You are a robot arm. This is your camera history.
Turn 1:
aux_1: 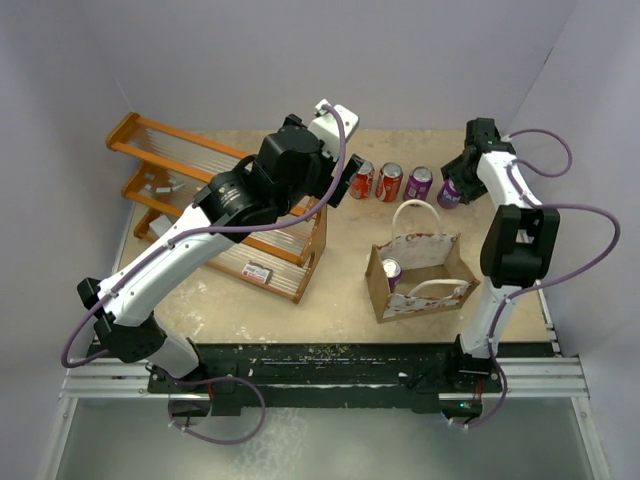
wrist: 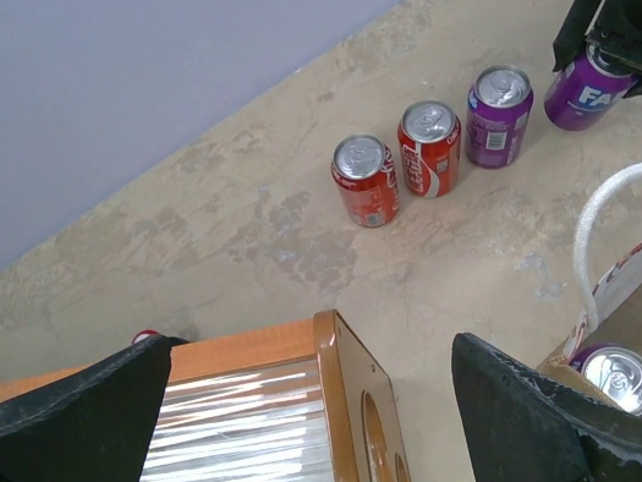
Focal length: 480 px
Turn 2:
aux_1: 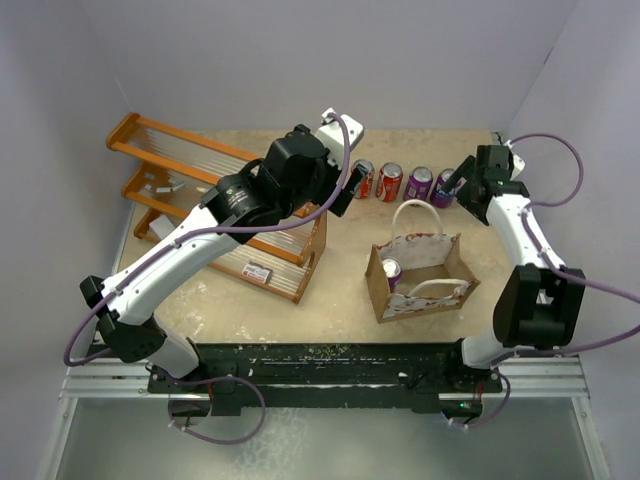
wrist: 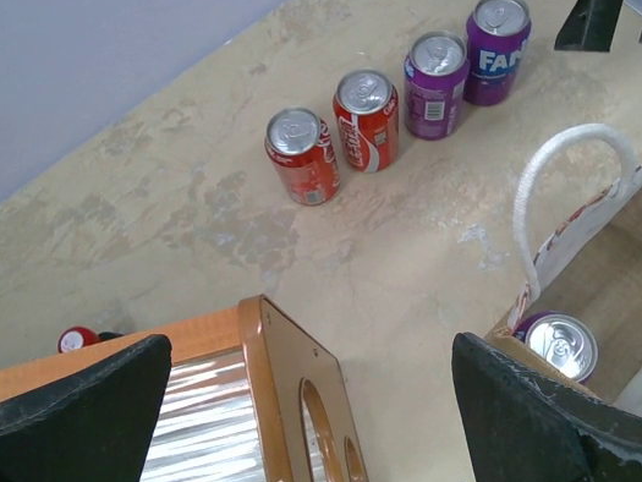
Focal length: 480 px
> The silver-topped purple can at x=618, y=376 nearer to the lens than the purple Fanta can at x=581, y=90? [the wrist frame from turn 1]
Yep.
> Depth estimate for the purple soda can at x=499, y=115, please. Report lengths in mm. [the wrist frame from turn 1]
476
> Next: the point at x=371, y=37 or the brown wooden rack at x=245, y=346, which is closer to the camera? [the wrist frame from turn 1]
brown wooden rack at x=245, y=346
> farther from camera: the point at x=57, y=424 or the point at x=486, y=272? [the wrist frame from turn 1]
point at x=486, y=272
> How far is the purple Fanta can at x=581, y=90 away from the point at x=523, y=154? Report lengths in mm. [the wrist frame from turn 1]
124
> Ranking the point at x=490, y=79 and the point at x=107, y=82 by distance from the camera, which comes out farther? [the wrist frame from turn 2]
point at x=107, y=82
